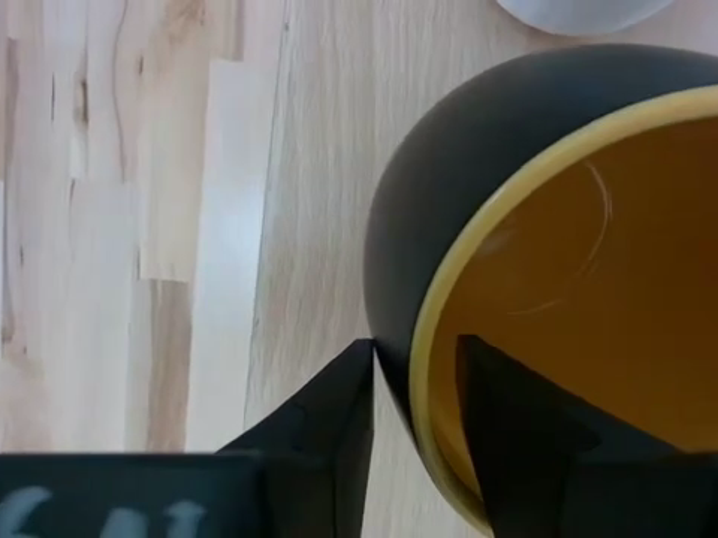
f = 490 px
[request] What's the camera depth reading for the surface at (240, 384)? Roughly is fine.
[reply] Depth: 14 inches.
[request] Estimate the real-world distance between the surface at (240, 384) and the surface at (100, 108). Roughly is fine.
[reply] Just about 8 inches.
[request] What is the depth value of the surface at (133, 449)? Roughly is fine.
[reply] The camera is 14 inches from the surface at (133, 449).
[request] What's the distance to the surface at (100, 108) from the camera position? Roughly is fine.
[reply] Its depth is about 13 inches.
[request] Which lies at the greater depth: the surface at (615, 426) or the surface at (388, 148)?
[reply] The surface at (388, 148), it's more distant.
[request] does the camera sit more than 5.8 inches from the surface at (313, 413)
Yes or no?
[reply] no
[request] Straight-line distance, the surface at (133, 449) to the surface at (596, 428)? Roughly is fine.
[reply] 14 inches or so.
